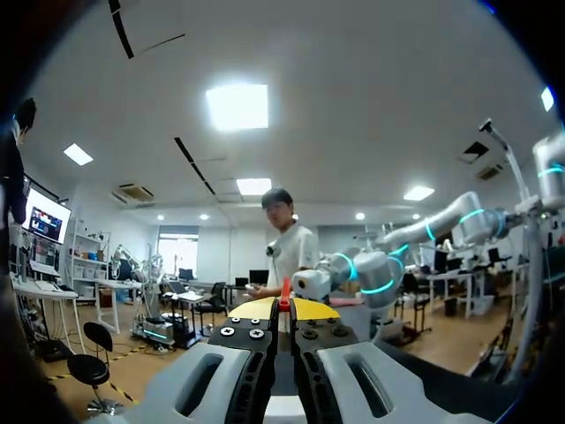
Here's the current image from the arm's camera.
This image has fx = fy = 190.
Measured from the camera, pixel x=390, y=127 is 1.86 m away.
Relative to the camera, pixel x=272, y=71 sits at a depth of 1.24 m.
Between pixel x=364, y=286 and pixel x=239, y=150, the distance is 2.30 m.
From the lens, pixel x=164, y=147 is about 1.97 m away.
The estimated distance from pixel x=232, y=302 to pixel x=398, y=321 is 3.84 m.
